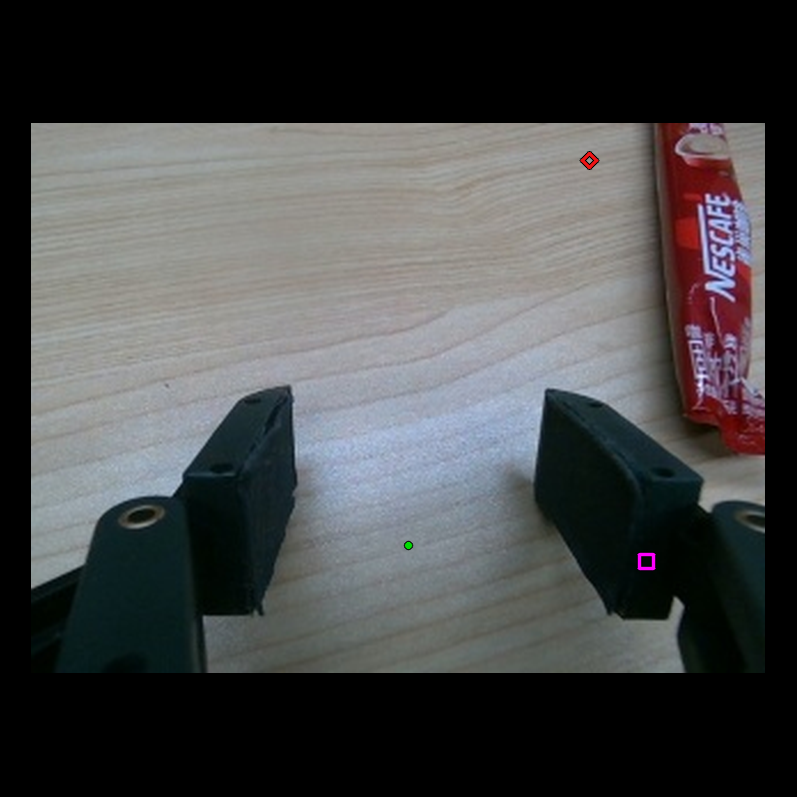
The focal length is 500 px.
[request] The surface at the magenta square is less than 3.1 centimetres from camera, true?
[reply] No
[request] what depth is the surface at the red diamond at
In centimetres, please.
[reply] 17.2
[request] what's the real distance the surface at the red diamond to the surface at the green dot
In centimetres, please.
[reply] 14.5
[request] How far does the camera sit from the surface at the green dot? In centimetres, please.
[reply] 10.3
